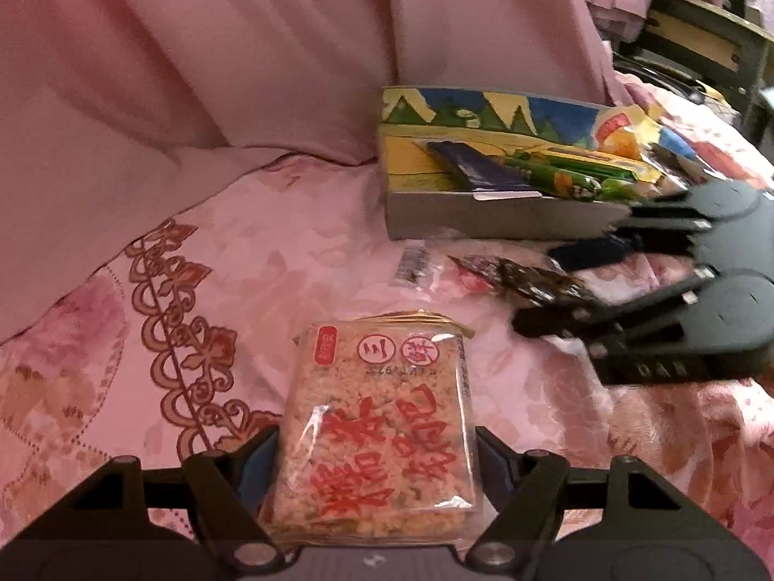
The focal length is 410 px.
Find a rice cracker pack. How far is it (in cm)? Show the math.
Position in the image: (373, 428)
Edge pixels: (280, 426), (474, 428)
Apparent size = sqrt((474 - 280)^2 + (428 - 426)^2) = 194 px
Physical size: about 6.9 cm
Depth = focal length * physical size / apparent size = 410 * 6.9 / 194 = 14.6 cm
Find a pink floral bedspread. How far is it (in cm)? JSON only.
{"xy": [98, 340], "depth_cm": 18.6}
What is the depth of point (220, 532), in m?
0.064
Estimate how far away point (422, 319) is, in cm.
17.9
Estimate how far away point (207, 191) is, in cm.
27.6
